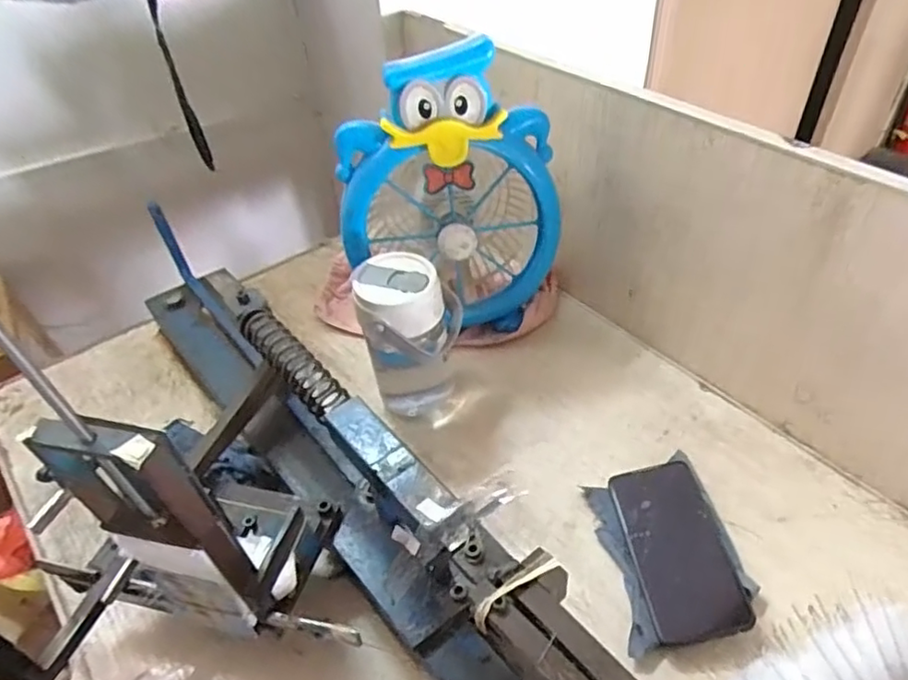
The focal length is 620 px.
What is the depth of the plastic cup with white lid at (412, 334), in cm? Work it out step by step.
Edges: (381, 253), (429, 417)
Actual size parallel to the image plane ~ 17.1 cm
Size in the image = sqrt((429 - 381)**2 + (417 - 253)**2) = 171 px
Depth = focal length * actual size / size in the image = 620 * 17.1 / 171 = 62.0 cm
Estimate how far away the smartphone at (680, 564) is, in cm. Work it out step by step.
Edges: (652, 467), (711, 640)
Actual size parallel to the image plane ~ 15.8 cm
Size in the image = sqrt((711 - 652)**2 + (640 - 467)**2) = 183 px
Depth = focal length * actual size / size in the image = 620 * 15.8 / 183 = 53.5 cm
